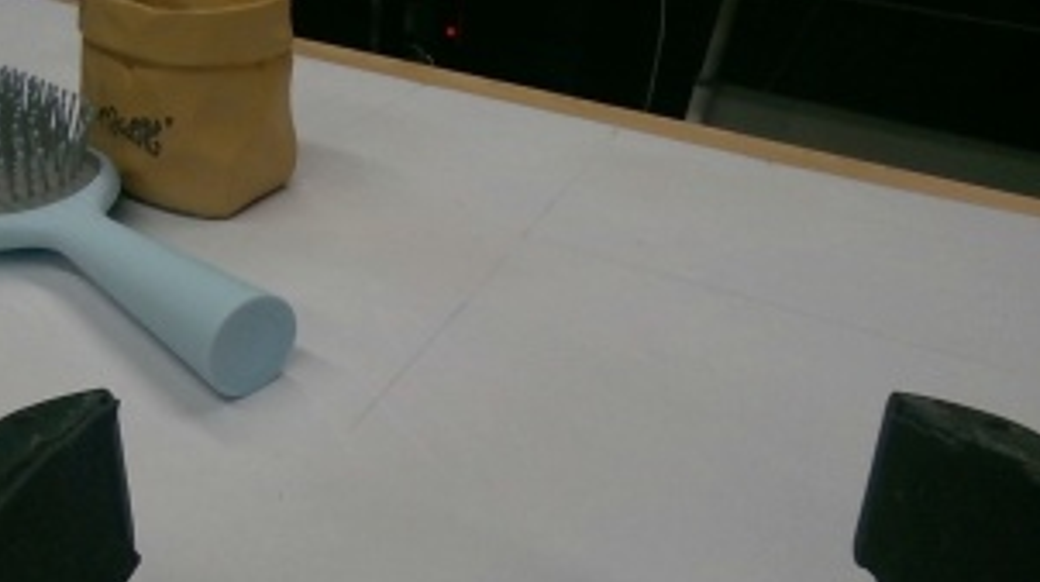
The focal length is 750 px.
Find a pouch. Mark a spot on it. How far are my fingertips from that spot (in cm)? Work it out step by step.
Where the fingertips would meet: at (488, 439), depth: about 11.2 cm
Pouch: at (191, 94), depth: about 26.5 cm
Ahead = object depth - fingertip depth = 26.5 - 11.2 = 15.3 cm
Right of the fingertips: about -9.3 cm
Down from the fingertips: about -11.3 cm
Total distance = sqrt(ahead^2 + right^2 + down^2) = sqrt(15.3^2 + (-9.3)^2 + (-11.3)^2) = 21.2 cm
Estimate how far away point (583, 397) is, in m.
0.224
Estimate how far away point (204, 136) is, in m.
0.274
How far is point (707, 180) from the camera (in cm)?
35.9
